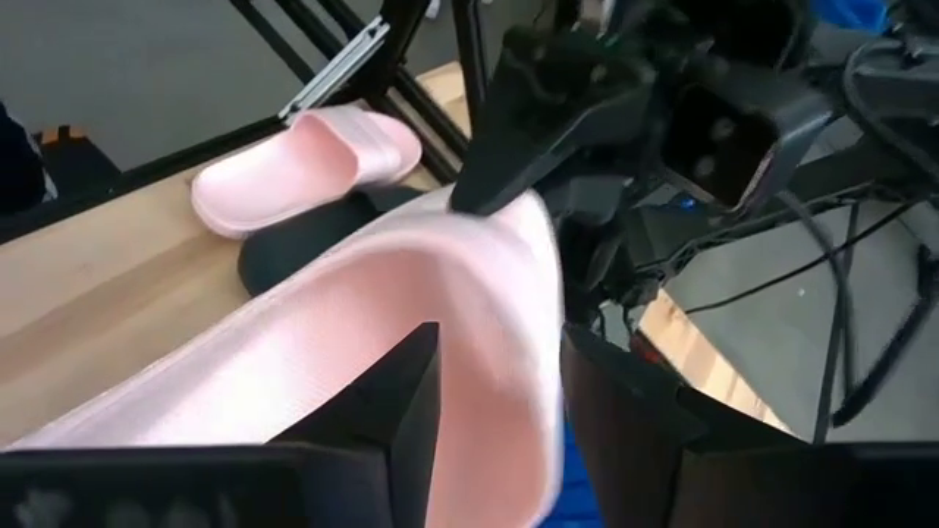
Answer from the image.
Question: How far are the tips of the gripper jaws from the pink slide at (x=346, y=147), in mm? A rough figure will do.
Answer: 417 mm.

